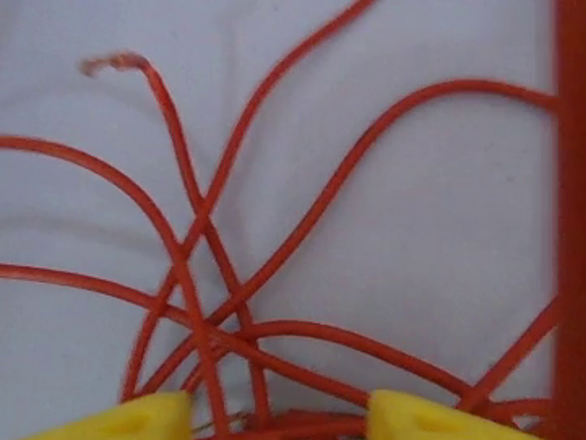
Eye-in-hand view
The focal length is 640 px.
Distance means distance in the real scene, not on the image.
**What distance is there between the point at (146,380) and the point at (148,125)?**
6.3 centimeters.

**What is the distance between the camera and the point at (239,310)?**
14.7 centimeters.

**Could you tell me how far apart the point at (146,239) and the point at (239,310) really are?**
3.0 centimeters.

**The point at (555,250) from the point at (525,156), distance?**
2.4 centimeters.

